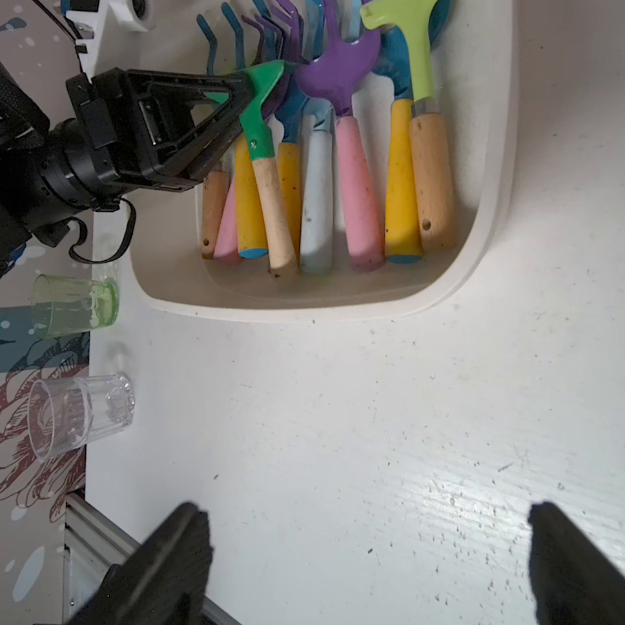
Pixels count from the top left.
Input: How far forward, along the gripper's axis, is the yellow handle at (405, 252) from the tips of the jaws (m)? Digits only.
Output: 0.201
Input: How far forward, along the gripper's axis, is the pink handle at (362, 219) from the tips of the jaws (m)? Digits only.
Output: 0.225
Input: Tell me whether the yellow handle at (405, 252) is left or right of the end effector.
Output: right
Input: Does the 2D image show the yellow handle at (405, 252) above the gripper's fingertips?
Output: yes
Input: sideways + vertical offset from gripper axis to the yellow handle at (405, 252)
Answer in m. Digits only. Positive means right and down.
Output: 0.027, 0.028
